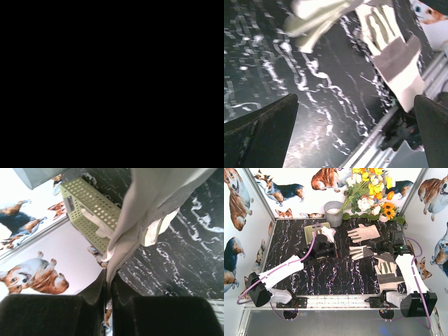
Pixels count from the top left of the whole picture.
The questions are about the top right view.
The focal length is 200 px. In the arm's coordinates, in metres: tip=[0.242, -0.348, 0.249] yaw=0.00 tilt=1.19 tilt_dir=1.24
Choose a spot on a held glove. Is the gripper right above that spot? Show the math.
Held glove: at (334, 6)
Spot straight below the gripper: (269, 107)
Offset right in the image ~ 0.020 m
Offset up in the image ~ 0.116 m
Image right, in the arm's axes = (cos(yaw), sin(yaw)) = (cos(0.00), sin(0.00)) = (1.000, 0.000)
Image up, in the arm's axes = (-sin(yaw), cos(yaw)) = (0.000, 1.000)
Move = offset right * image right + offset up * image up = 0.020 * (1.000, 0.000) + 0.116 * (0.000, 1.000) = (0.020, 0.116) m
Goal = tip + move = (0.242, -0.348) + (0.020, 0.116) = (0.262, -0.232) m
Distance to move = sqrt(0.020**2 + 0.116**2) = 0.118 m
Lined up (within 0.02 m)? 0.118 >= 0.02, so no
